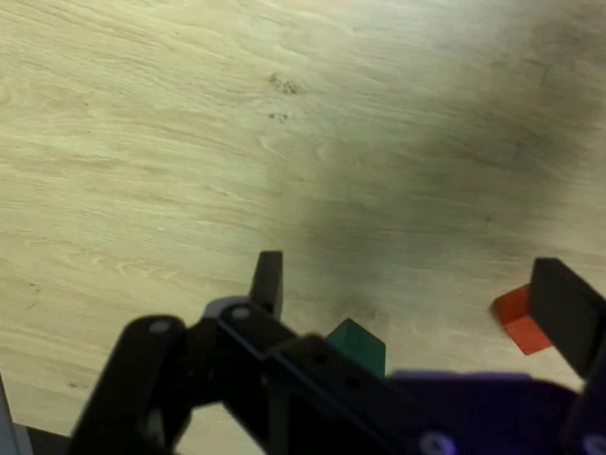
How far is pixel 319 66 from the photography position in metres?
0.362

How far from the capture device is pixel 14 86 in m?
0.421

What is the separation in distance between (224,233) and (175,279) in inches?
3.31

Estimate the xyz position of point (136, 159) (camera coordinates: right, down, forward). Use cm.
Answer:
(-15.4, -6.3, 43.0)

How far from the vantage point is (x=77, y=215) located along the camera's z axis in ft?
1.550

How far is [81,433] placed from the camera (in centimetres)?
7.9

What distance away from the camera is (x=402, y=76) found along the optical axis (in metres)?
0.353

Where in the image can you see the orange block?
(527, 330)

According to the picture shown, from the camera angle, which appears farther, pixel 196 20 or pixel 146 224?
pixel 146 224

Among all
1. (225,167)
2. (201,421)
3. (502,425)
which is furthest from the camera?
(201,421)

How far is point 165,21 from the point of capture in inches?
14.54

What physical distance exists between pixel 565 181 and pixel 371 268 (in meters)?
0.173

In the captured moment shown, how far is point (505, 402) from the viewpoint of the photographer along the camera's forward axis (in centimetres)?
8.9

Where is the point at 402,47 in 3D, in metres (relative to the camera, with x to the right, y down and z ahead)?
(0.074, -0.134, 0.344)

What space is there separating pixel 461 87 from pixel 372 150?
8.2 cm

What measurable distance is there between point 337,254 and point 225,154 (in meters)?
0.136

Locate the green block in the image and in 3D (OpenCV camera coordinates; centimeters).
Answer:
(363, 347), at (5.8, 11.5, 44.2)

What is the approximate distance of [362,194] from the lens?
0.394m

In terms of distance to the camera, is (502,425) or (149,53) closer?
(502,425)
